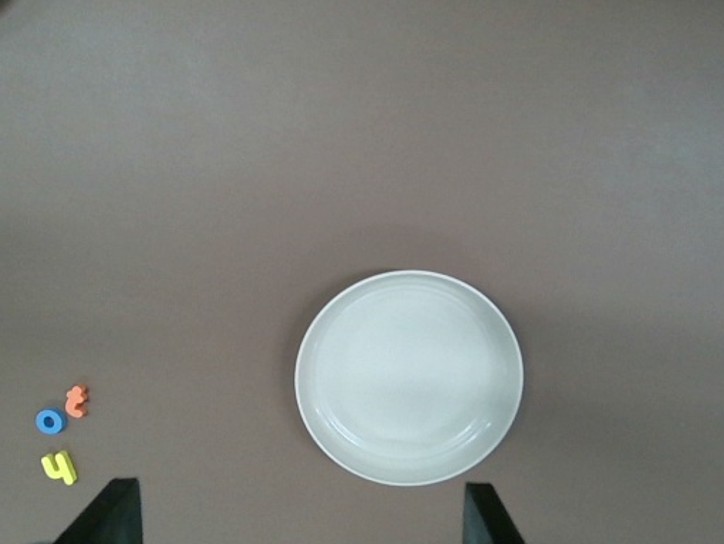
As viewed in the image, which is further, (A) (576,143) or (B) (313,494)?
(B) (313,494)

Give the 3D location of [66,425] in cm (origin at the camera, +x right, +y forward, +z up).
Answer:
(-28.5, 51.1, -14.7)

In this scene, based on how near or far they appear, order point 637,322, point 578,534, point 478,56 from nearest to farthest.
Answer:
1. point 478,56
2. point 637,322
3. point 578,534

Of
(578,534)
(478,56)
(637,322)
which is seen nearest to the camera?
(478,56)

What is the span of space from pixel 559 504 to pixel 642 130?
13.72 inches

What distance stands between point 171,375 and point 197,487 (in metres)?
0.117

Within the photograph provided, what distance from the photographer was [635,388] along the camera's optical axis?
505 mm

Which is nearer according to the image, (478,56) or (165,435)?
(478,56)

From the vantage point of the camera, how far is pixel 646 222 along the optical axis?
1.579 ft

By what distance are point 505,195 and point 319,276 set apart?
17.5cm

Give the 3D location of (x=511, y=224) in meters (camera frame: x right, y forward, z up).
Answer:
(0.129, 0.482, 0.041)

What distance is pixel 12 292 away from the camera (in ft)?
1.617

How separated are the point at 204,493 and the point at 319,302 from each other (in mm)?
224

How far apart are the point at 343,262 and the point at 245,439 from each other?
19.4 centimetres

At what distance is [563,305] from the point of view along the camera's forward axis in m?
0.493

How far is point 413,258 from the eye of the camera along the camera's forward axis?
0.487m

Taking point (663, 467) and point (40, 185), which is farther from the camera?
point (663, 467)

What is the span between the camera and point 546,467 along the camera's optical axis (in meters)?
0.517

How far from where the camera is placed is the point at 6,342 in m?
0.500

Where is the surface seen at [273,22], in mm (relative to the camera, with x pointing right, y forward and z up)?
(-73, 456, 205)

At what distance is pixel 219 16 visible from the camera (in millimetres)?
455

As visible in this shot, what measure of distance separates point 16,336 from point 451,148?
433mm

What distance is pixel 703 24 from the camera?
1.498 ft
